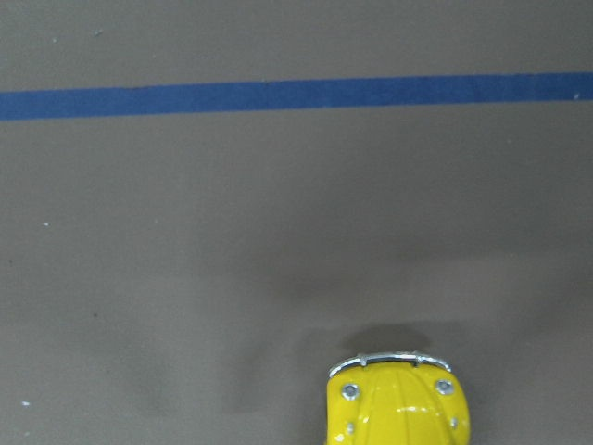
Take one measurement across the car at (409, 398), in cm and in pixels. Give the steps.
True span ≈ 4.8 cm
Edge pixels: (327, 398), (465, 398)
Span in the image = 465 - 327 = 138 px
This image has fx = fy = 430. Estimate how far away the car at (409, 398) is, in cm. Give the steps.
Distance from the camera = focal length * true span / span in the image = 430 * 4.8 / 138 = 15.0 cm
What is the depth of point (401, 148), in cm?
15.9
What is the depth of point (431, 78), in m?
0.16
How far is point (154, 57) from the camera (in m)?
0.15
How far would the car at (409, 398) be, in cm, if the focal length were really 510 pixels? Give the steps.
Distance from the camera = focal length * true span / span in the image = 510 * 4.8 / 138 = 17.7 cm
